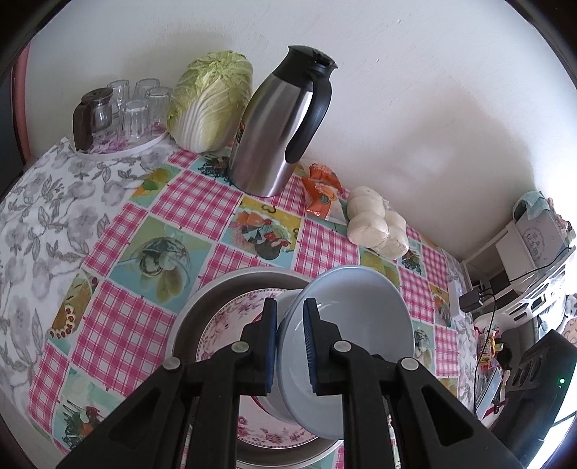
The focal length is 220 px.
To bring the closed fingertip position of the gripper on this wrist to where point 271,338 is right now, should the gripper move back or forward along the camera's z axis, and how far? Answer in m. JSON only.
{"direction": "back", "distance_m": 0.043}

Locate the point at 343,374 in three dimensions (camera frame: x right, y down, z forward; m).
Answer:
(0.020, 0.044, 0.067)

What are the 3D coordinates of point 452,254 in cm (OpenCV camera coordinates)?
(64.9, 2.5, 70.1)

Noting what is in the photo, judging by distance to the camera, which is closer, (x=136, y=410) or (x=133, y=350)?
(x=136, y=410)

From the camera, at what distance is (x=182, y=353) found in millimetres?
171

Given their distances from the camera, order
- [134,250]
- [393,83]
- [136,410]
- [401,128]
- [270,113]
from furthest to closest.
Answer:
1. [401,128]
2. [393,83]
3. [270,113]
4. [134,250]
5. [136,410]

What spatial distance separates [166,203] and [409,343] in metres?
0.365

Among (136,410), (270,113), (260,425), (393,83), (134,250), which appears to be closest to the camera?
(136,410)

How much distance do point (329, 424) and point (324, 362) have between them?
0.057 meters

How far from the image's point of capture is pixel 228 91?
0.928 ft

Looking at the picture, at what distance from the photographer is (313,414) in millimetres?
93

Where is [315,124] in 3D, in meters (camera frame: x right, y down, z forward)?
(0.036, -0.158, 0.251)

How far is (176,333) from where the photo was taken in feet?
0.575

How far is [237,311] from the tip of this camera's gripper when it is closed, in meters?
0.117

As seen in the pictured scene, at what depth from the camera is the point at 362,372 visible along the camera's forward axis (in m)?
0.062

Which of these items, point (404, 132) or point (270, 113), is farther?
point (404, 132)

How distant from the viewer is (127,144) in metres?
0.327

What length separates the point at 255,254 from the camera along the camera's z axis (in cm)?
33.4

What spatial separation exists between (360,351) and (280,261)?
0.908 ft

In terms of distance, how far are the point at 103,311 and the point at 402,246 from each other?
20.37 inches

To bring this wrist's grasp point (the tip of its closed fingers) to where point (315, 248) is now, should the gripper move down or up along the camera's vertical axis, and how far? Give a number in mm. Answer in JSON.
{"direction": "up", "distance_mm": 34}

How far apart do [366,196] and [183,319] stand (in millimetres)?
405

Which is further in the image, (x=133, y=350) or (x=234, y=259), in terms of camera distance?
(x=234, y=259)

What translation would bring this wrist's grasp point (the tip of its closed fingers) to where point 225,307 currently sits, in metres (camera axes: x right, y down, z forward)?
(-0.063, 0.025, 0.083)

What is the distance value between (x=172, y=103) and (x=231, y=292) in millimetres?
352

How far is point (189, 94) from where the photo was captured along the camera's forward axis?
0.271 metres

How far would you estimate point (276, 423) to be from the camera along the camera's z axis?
0.183 m
